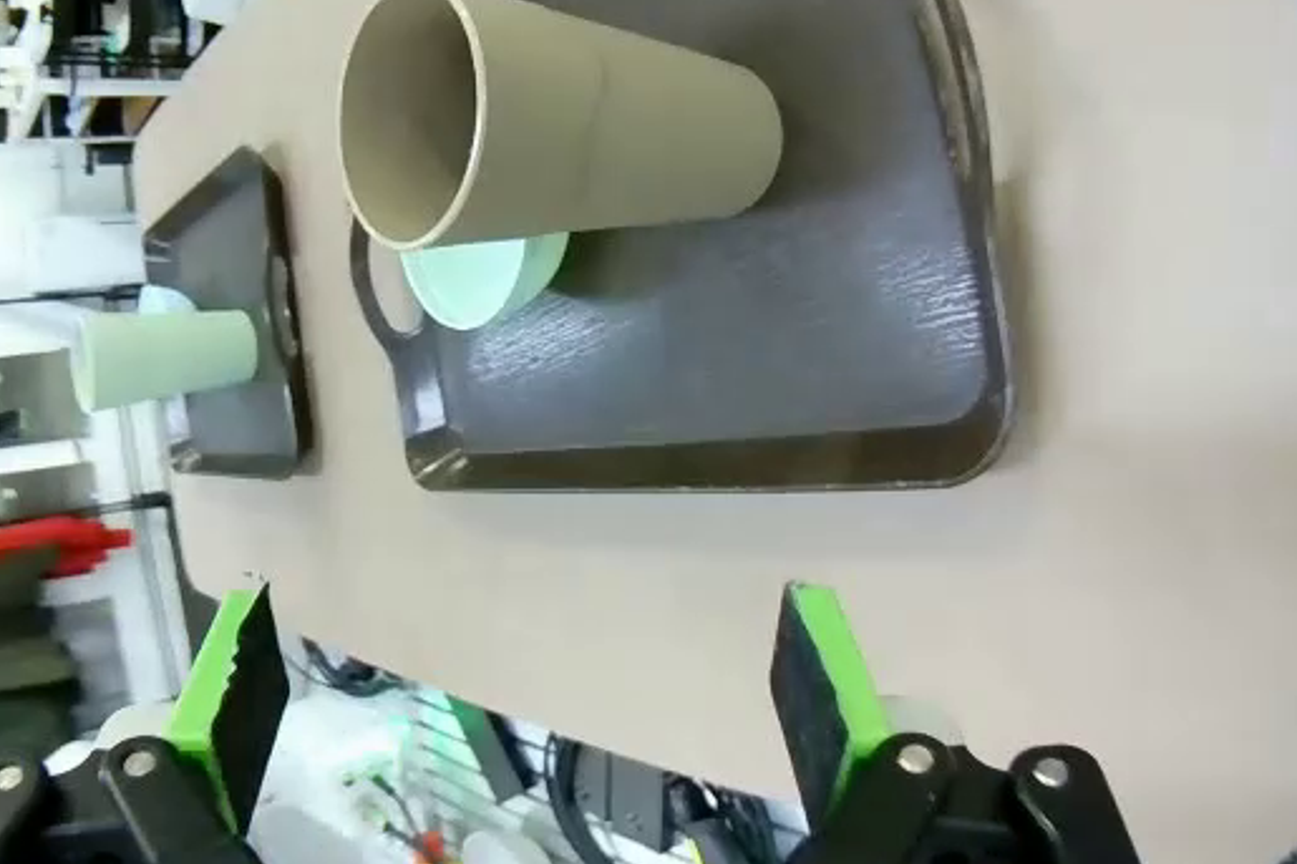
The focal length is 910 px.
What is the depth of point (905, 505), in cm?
32.8
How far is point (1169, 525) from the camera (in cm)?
24.3
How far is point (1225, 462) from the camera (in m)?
0.226
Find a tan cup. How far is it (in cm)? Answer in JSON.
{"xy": [555, 139], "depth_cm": 26.5}
